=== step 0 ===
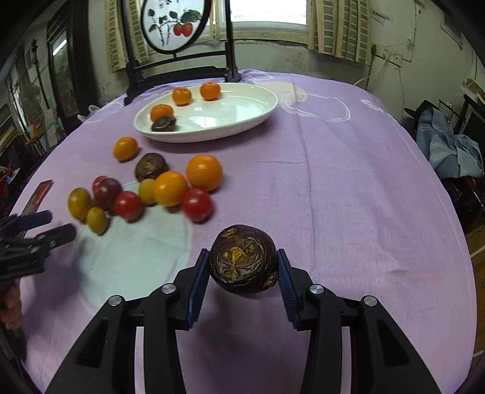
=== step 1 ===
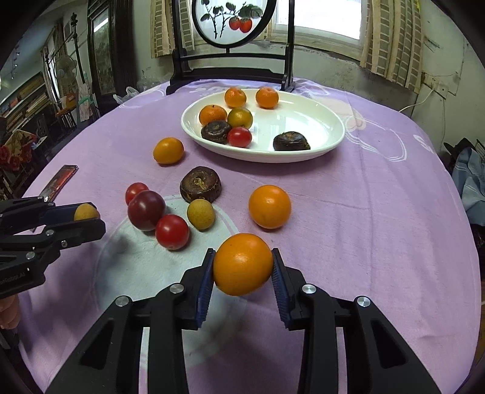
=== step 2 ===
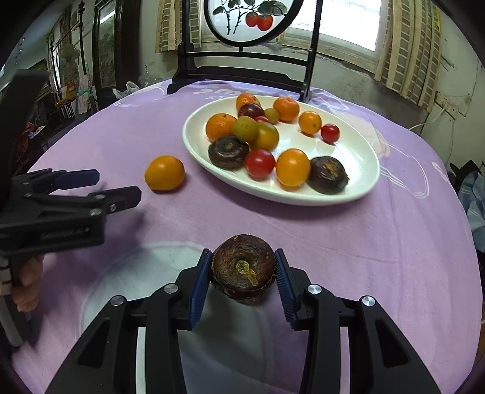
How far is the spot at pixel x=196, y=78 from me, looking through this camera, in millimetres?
431
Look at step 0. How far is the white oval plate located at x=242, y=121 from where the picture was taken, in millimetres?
217
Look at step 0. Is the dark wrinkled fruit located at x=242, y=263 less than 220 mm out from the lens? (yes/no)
yes
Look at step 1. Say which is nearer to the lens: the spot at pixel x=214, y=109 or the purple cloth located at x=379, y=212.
purple cloth located at x=379, y=212
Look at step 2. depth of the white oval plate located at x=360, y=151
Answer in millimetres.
224
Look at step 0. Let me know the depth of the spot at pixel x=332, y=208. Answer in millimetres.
171
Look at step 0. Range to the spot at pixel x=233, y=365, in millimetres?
93
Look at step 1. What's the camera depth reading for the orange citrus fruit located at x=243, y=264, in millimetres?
98
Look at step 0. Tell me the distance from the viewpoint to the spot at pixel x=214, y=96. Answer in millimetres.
347
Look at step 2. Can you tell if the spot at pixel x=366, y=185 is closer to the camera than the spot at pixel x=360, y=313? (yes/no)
no
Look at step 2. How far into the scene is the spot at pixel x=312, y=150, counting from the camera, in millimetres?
239
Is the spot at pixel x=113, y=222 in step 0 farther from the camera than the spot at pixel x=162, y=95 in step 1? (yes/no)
no
